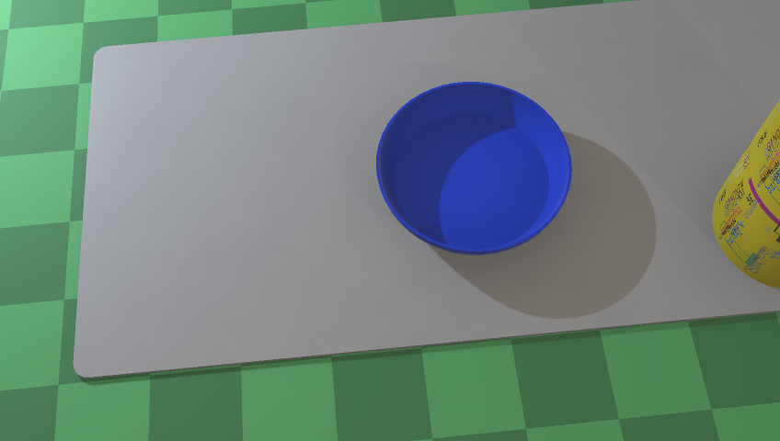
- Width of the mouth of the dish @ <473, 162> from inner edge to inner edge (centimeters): 11.4
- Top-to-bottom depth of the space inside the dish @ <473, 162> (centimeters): 2.1
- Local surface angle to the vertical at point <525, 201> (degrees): 90
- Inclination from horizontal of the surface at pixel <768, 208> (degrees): 89
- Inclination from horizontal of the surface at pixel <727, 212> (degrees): 89
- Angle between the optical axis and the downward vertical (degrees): 26
